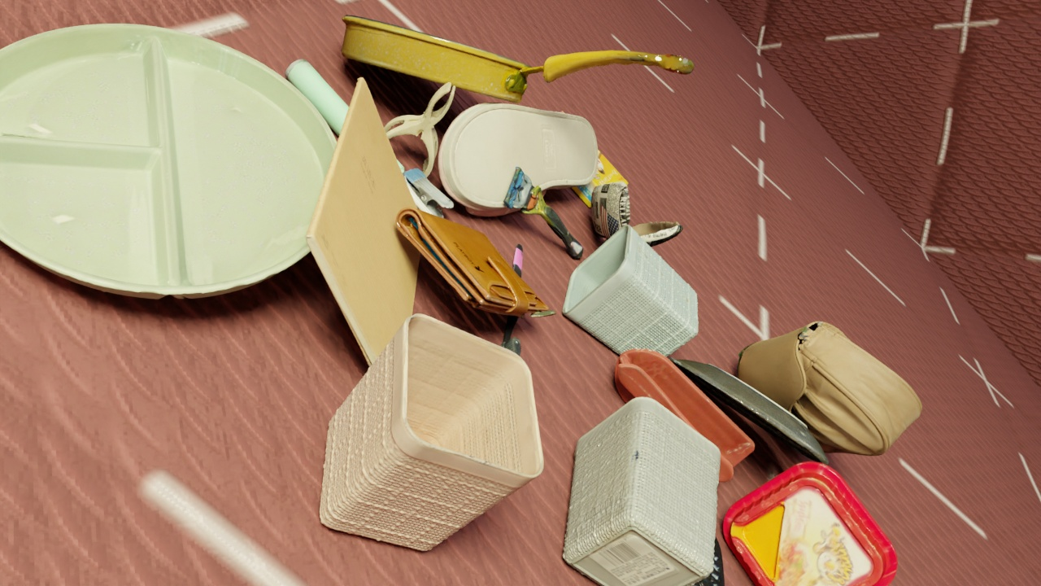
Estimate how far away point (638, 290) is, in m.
0.716
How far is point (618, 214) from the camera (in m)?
0.806
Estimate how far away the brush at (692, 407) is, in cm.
69.6
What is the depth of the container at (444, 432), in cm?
44.2
